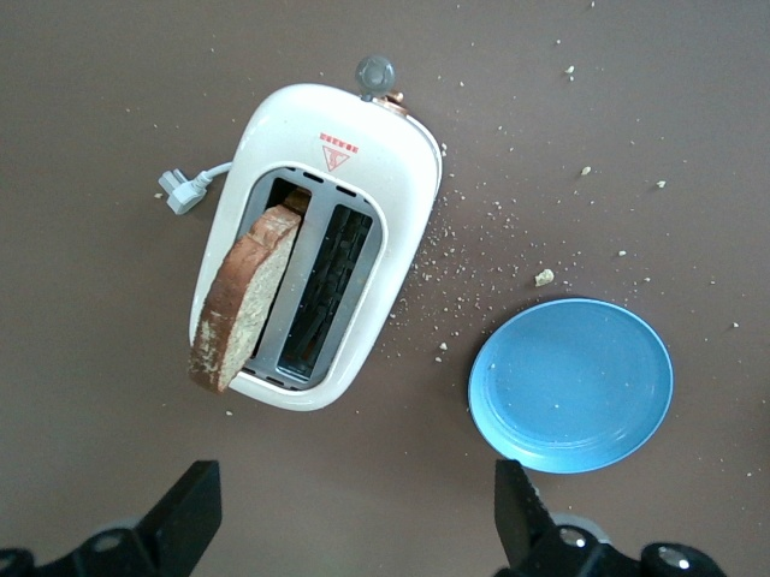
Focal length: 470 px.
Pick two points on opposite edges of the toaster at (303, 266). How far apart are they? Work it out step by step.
True size ≈ 23.9 cm
Edges: (258, 400), (374, 61)
Apparent size = √((374 − 258)² + (400 − 61)²) = 358 px
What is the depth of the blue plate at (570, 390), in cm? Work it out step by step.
True size ≈ 19.5 cm
Edges: (469, 385), (671, 385)
Apparent size = 671 − 469 = 202 px
Depth = focal length × true size ÷ apparent size = 470 × 19.5 ÷ 202 = 45.4 cm
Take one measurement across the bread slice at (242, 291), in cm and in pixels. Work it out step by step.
True size ≈ 11.5 cm
Edges: (204, 387), (277, 205)
Apparent size = √((277 − 204)² + (387 − 205)²) = 196 px
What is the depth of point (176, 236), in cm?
47.4
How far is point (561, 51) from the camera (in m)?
0.389
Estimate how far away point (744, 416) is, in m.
0.480
